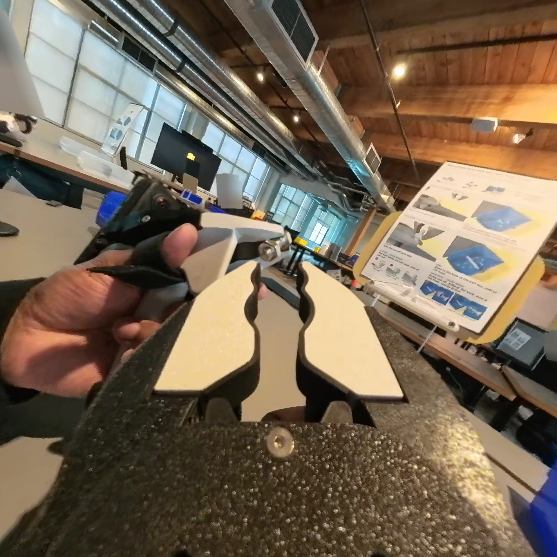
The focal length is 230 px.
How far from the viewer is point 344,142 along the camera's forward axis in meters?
3.93

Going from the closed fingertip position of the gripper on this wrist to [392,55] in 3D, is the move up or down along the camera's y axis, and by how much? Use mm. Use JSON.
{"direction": "up", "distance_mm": 2794}

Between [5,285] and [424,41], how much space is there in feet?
13.23

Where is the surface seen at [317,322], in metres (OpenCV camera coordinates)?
(0.014, 0.016, 0.083)

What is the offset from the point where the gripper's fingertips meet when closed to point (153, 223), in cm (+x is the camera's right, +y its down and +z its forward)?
(-8.3, -2.6, 1.2)

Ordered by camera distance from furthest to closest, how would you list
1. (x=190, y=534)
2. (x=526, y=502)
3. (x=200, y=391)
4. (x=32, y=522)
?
(x=526, y=502), (x=32, y=522), (x=200, y=391), (x=190, y=534)

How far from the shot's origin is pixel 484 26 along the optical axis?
6.159 ft

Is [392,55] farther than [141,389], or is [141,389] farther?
[392,55]

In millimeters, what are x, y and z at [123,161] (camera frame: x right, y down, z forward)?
(-2525, -1907, 3798)

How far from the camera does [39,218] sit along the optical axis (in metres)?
0.46

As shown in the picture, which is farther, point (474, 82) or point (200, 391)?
point (474, 82)

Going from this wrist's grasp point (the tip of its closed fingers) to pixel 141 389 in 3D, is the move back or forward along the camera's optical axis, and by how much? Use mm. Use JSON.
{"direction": "back", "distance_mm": 81}

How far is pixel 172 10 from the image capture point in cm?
335.6

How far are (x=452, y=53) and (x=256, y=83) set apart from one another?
3451 millimetres

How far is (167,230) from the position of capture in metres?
0.16

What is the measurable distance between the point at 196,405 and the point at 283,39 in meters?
3.28

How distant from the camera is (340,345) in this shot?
7.5cm

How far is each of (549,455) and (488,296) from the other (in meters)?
1.83

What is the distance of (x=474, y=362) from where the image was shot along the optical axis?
161.7cm

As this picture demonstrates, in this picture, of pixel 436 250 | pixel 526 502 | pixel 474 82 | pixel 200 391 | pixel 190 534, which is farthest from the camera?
pixel 474 82

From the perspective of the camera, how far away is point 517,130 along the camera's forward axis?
3.12 m

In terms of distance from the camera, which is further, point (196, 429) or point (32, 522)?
point (32, 522)

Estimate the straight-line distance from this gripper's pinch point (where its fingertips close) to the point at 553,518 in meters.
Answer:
0.44

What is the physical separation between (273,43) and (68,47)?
16.140 ft

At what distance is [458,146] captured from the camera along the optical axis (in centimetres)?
389.5

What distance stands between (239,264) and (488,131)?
400.5 cm

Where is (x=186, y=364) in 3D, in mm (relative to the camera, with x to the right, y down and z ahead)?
(-27, 25, 68)
